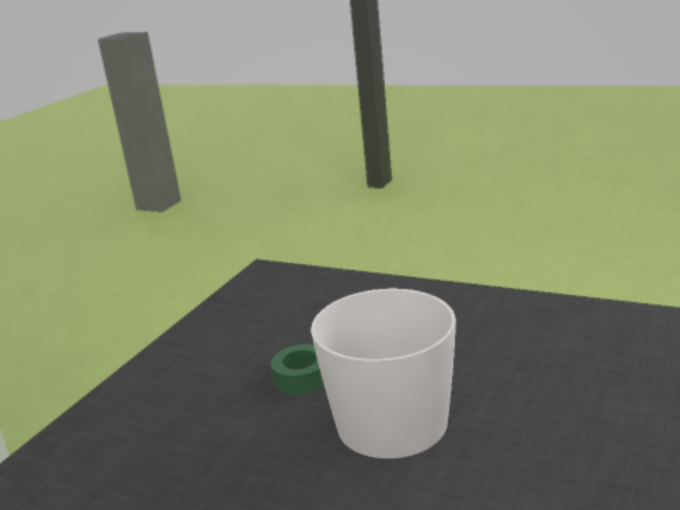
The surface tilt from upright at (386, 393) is 6°.
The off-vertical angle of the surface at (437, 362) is 5°.
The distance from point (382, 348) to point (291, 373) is 8.5 cm.
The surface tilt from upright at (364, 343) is 6°.
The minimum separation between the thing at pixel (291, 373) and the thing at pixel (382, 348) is 3.6 cm.
